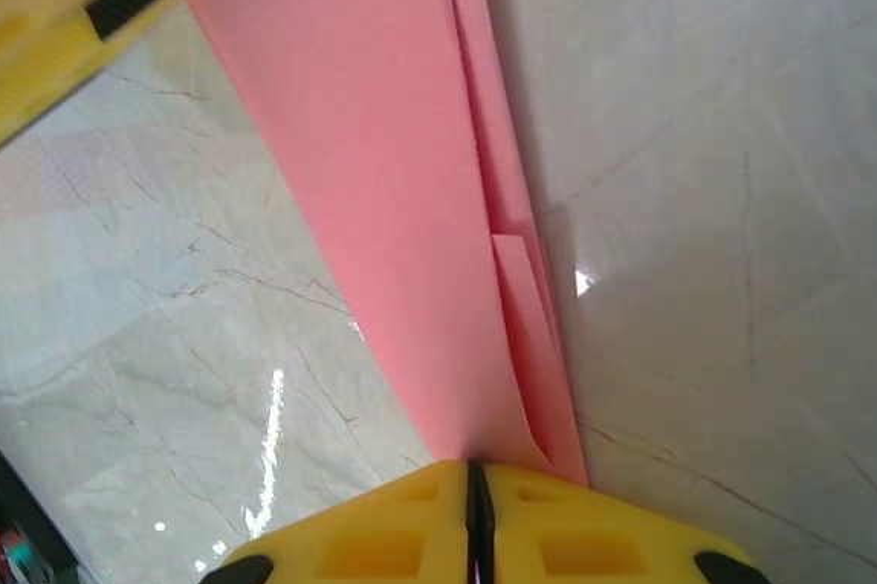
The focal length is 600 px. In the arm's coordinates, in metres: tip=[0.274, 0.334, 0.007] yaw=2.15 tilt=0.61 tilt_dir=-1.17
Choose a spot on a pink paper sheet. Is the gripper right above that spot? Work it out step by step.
Pink paper sheet: at (323, 5)
Going straight down, the gripper lands at: (486, 487)
Gap right in the picture ≈ -0.023 m
Gap up in the picture ≈ 0.070 m
Picture right, in the arm's axes = (cos(yaw), sin(yaw)) = (cos(2.15), sin(2.15)) = (-0.547, 0.837)
Picture up, in the arm's axes = (-sin(yaw), cos(yaw)) = (-0.837, -0.547)
Move = gap right · picture right + gap up · picture up = -0.023 · (-0.547, 0.837) + 0.070 · (-0.837, -0.547) = (-0.046, -0.058) m
New position = tip + move = (0.274, 0.334) + (-0.046, -0.058) = (0.228, 0.276) m
Length of the move = √((-0.046)² + (-0.058)²) = 0.074 m
Lined up (within 0.02 m)? 0.074 ≥ 0.02, so no
